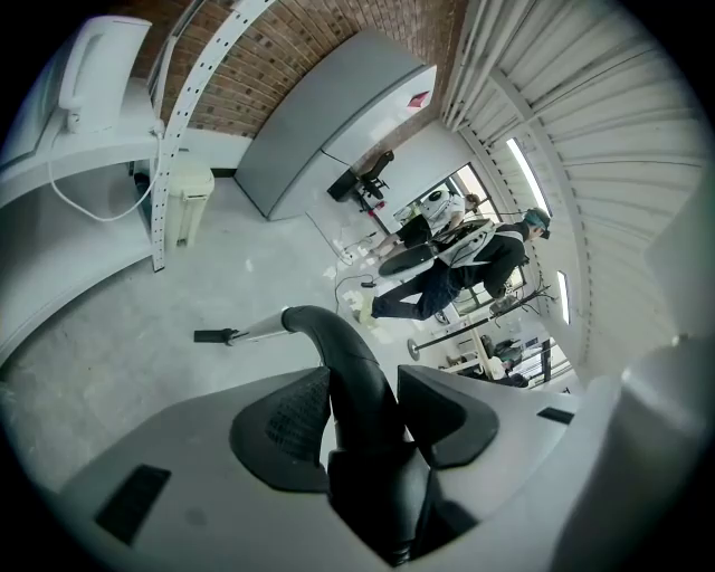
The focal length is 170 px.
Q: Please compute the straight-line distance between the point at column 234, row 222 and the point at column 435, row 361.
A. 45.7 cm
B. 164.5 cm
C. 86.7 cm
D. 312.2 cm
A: D.
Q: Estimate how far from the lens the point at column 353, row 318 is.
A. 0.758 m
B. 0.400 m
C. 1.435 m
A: C.
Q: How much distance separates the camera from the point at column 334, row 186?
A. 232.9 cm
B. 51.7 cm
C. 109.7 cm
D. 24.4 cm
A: A.
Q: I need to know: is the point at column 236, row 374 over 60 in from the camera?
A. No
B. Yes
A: A.
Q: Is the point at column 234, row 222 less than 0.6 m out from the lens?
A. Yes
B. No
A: B.
